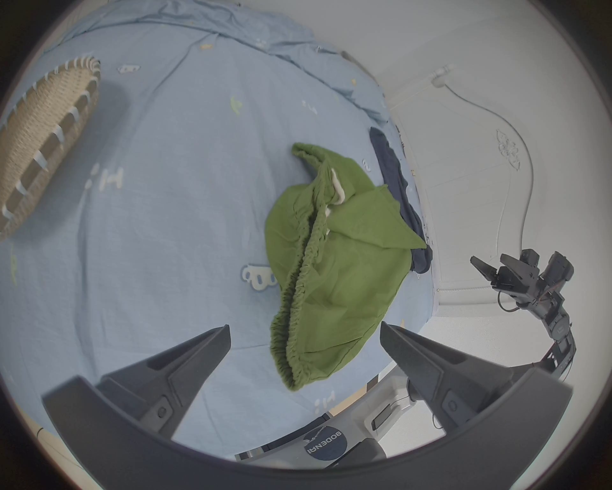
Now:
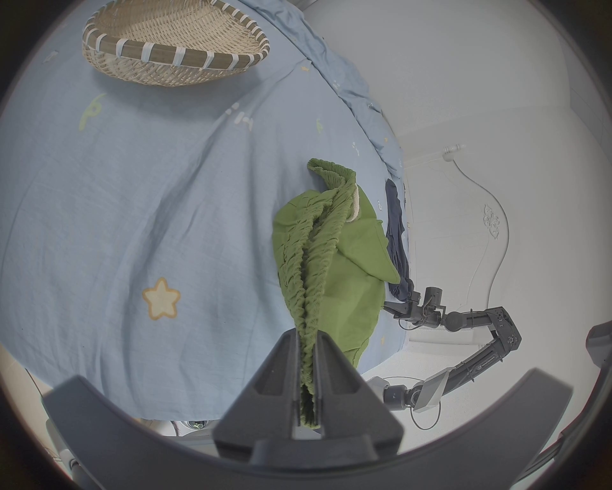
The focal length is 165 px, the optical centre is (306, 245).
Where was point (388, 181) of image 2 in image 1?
[372, 130]
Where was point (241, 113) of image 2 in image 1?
[104, 172]
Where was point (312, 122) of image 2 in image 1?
[219, 105]
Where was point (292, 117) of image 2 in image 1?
[181, 118]
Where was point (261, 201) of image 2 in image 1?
[156, 268]
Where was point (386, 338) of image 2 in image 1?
[408, 320]
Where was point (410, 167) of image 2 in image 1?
[398, 104]
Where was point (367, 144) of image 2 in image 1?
[328, 95]
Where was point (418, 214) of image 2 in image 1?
[422, 157]
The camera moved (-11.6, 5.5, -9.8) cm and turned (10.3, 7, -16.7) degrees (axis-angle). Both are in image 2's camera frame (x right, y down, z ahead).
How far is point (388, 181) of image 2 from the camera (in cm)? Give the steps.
Same point in image 1: (372, 130)
Lens distortion: too large to triangulate
Depth by eye: about 71.2 cm
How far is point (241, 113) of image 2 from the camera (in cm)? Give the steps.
Same point in image 1: (104, 172)
Lens distortion: too large to triangulate
Depth by eye: about 19.0 cm
